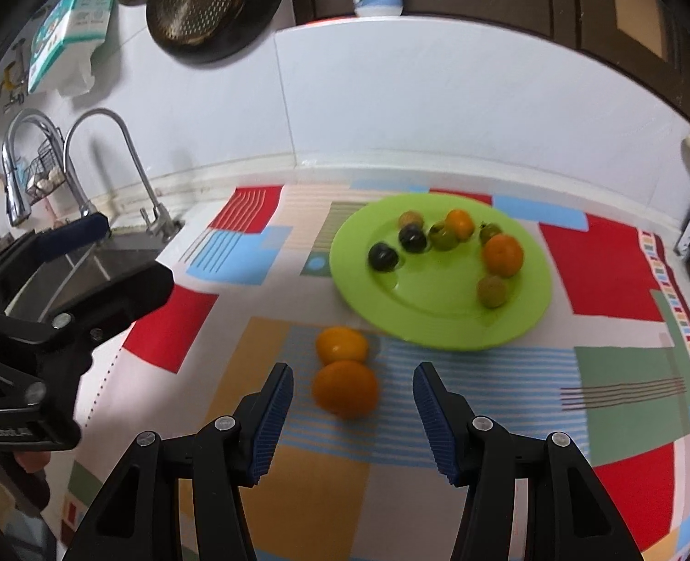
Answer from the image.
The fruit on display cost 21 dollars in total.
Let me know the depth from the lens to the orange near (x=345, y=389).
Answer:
15.9 centimetres
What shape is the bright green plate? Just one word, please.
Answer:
Round
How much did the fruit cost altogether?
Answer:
21 dollars
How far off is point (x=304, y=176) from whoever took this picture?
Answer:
38.3 centimetres
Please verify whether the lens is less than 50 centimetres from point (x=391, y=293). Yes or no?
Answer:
yes
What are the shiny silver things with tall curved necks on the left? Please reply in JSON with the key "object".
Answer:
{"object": "faucets"}
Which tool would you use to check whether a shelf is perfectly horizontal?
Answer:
A spirit level
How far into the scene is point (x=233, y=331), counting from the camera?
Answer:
23.9 centimetres
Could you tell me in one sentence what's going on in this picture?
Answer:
Black gripper jaws reach over a colourful patchwork-patterned kitchen surface, where two orange fruits sit near a green plate holding small round fruits.
